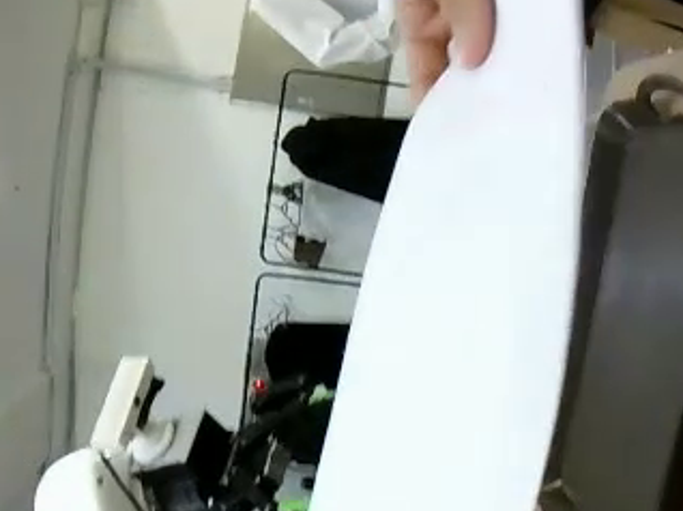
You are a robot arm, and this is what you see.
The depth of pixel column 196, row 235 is four hundred fifty-four centimetres.
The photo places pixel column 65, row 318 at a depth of four hundred forty-four centimetres.
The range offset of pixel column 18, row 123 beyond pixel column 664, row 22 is one hundred forty-five centimetres.
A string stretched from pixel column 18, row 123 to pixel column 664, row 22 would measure two hundred ninety-three centimetres.
